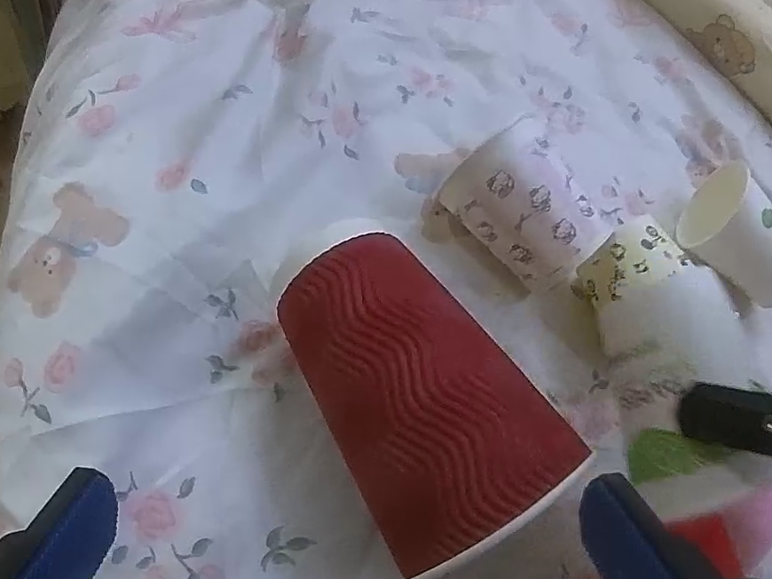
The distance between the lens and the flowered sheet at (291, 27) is 0.306 m.
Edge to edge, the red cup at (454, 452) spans 0.066 m.
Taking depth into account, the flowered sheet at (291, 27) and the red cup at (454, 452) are 0.273 m apart.
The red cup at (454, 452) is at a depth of 0.165 m.
